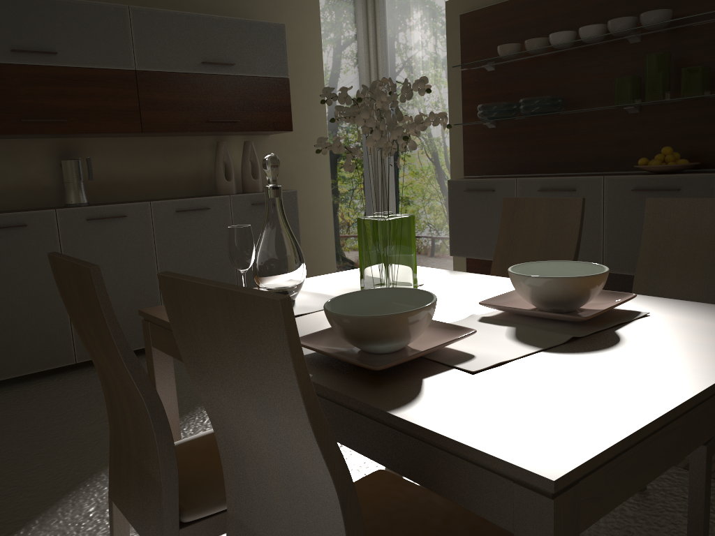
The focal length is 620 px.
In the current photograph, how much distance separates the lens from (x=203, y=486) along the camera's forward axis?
1396mm

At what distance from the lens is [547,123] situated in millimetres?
4219

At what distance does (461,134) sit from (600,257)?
1677 millimetres

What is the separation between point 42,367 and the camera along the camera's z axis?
376cm

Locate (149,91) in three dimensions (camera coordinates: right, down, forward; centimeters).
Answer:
(-135, -115, 401)

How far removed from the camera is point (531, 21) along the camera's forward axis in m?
4.21

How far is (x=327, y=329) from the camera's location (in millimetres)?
1364

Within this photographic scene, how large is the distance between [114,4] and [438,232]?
9.87 feet

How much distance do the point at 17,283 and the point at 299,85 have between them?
2.64 meters

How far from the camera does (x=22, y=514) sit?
2232mm

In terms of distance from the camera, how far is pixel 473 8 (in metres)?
4.62

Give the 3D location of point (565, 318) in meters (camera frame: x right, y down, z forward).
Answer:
(0.46, 0.11, 1.36)

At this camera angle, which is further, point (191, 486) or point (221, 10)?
point (221, 10)

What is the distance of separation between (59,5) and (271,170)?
8.96 ft

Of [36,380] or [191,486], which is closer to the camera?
[191,486]

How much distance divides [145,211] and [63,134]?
0.67 meters

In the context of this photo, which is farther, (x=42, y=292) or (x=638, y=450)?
(x=42, y=292)

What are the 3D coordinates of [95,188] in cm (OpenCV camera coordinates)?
(-177, -54, 418)

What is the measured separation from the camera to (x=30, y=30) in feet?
11.7

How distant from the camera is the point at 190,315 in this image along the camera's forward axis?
975mm

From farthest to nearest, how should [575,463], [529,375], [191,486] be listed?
[191,486] > [529,375] > [575,463]

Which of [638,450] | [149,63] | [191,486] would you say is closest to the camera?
[638,450]

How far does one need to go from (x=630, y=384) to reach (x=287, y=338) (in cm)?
61
